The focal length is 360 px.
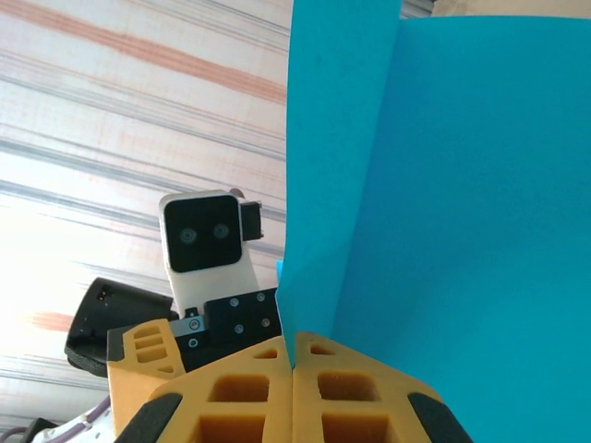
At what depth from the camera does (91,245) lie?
65.7 cm

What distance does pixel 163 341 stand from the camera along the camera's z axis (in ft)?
0.501

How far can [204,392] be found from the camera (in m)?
0.064

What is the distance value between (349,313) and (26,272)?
70.6 cm

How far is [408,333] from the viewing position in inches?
5.96

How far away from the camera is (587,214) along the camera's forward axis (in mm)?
145

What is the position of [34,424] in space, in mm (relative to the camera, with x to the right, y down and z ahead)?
(-288, 228, 402)

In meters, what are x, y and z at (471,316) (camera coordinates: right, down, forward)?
(0.075, 0.041, 0.151)

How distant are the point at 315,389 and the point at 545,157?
0.457 feet

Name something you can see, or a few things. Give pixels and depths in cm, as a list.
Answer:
- sheet (443, 185): 14.9 cm

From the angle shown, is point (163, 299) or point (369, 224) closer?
point (369, 224)

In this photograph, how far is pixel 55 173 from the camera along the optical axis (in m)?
0.629

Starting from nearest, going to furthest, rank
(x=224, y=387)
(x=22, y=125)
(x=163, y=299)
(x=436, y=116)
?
(x=224, y=387) < (x=436, y=116) < (x=163, y=299) < (x=22, y=125)

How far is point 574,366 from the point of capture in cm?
14.9

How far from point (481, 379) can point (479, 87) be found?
121 mm

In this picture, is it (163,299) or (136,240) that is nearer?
(163,299)

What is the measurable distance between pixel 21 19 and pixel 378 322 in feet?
2.429

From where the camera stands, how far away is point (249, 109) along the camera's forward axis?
2.198 ft
